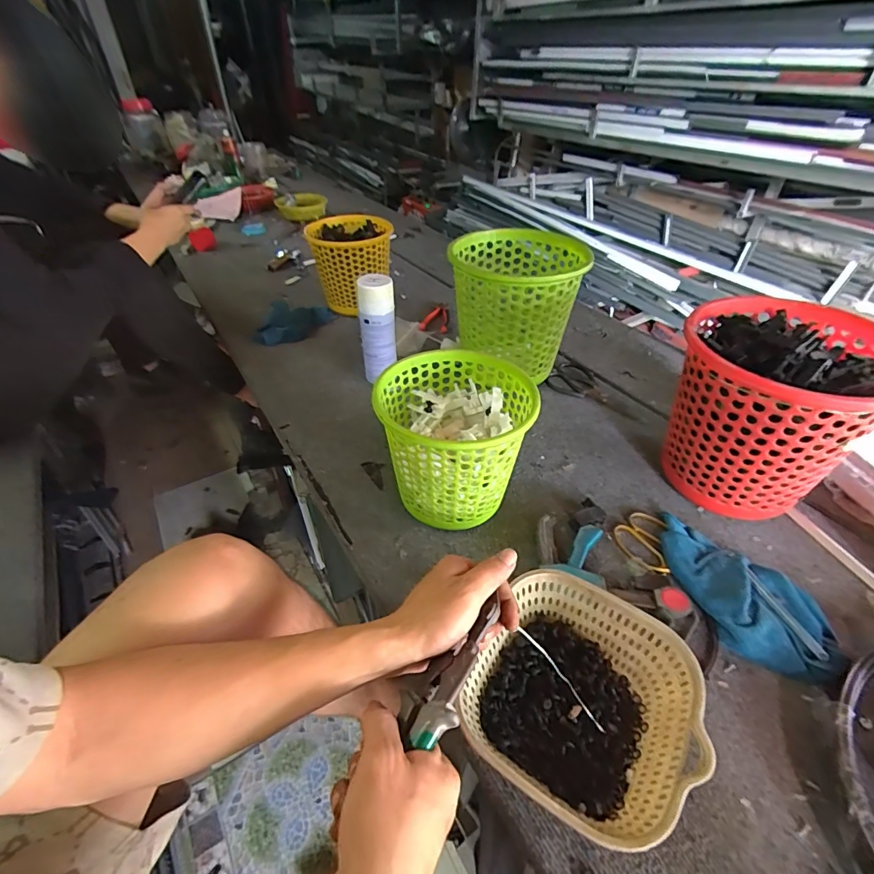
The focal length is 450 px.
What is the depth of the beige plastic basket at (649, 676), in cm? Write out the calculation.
Edge pixels: (492, 640), (703, 784)
Actual size ~ 24.4 cm
Size in the image = sqrt((703 - 492)**2 + (784 - 640)**2) = 255 px
Depth = focal length * actual size / size in the image = 450 * 24.4 / 255 = 43.1 cm
